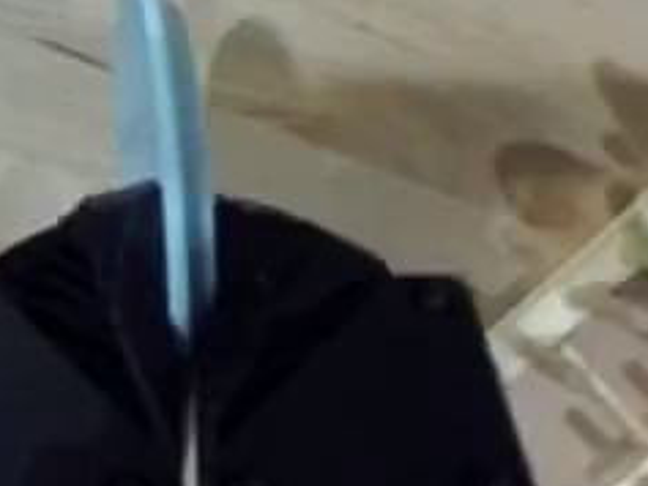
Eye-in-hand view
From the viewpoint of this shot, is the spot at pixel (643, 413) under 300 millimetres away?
Nope
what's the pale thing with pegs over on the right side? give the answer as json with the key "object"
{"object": "wooden dish rack"}
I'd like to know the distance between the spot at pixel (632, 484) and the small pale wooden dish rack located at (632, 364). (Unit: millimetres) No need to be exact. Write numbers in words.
Forty-three millimetres
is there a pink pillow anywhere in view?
no, there's no pink pillow in view.
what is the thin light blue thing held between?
the black gripper's jaws
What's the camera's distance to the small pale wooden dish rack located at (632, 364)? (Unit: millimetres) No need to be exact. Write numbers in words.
Three hundred ninety-eight millimetres
